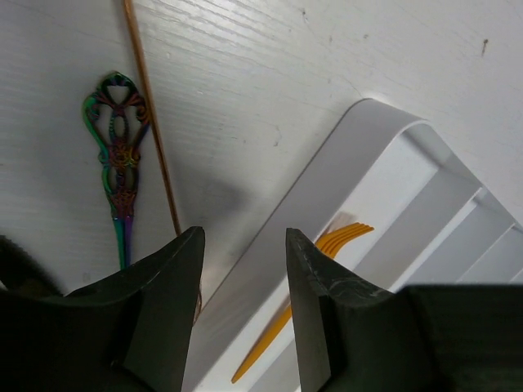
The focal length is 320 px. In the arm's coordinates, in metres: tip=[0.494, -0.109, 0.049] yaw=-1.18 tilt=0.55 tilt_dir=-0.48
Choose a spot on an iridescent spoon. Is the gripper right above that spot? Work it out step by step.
Iridescent spoon: pixel (118, 157)
Spot straight below the gripper: (221, 203)
Offset right in the picture ≈ -0.046 m
Offset up in the picture ≈ 0.036 m
Picture right, in the arm's axes = (cos(yaw), sin(yaw)) = (cos(-1.18), sin(-1.18)) = (0.381, -0.925)
Picture up, in the arm's axes = (-sin(yaw), cos(yaw)) = (0.925, 0.381)
Move = offset right × picture right + offset up × picture up = -0.046 × (0.381, -0.925) + 0.036 × (0.925, 0.381) = (0.016, 0.056) m
Target = tip + move = (0.494, -0.109) + (0.016, 0.056) = (0.510, -0.053) m
Length of the move = √(0.016² + 0.056²) = 0.058 m
Lined up (within 0.02 m)? 0.058 ≥ 0.02, so no
